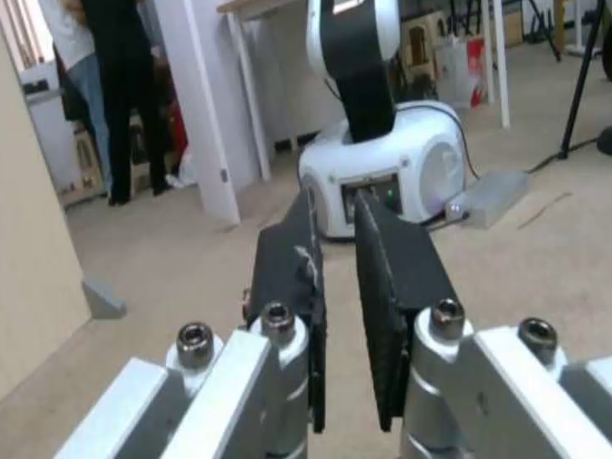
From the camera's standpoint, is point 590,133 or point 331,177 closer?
point 331,177

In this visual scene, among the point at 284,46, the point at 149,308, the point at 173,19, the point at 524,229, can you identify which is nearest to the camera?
the point at 524,229

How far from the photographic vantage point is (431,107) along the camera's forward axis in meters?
1.28

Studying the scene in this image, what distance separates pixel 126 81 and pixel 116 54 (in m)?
0.13

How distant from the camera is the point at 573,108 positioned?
134.8 cm

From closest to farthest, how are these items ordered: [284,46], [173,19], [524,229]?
[524,229], [173,19], [284,46]

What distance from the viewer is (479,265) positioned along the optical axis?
3.329 feet

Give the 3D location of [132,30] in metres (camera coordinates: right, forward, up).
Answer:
(-1.044, 2.414, 0.900)

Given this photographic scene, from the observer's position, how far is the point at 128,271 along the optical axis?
5.515 feet

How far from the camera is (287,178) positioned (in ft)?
7.00

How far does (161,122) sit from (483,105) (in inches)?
77.00

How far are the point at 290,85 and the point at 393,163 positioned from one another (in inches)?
59.45

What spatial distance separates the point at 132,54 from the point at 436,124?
194.2cm

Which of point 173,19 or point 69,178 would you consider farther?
point 69,178

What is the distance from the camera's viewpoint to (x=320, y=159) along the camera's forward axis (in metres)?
1.28

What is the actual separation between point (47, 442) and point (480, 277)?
1041 mm

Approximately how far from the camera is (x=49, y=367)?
1193 millimetres

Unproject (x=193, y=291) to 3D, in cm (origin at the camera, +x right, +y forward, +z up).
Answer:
(-37.3, 135.2, -15.2)

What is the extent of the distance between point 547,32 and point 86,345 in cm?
319.1

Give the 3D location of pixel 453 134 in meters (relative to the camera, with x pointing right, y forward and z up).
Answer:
(0.437, 1.234, 0.212)

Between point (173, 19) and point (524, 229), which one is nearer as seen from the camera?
point (524, 229)

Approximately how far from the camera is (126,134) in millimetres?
2617

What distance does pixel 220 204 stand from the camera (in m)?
1.82
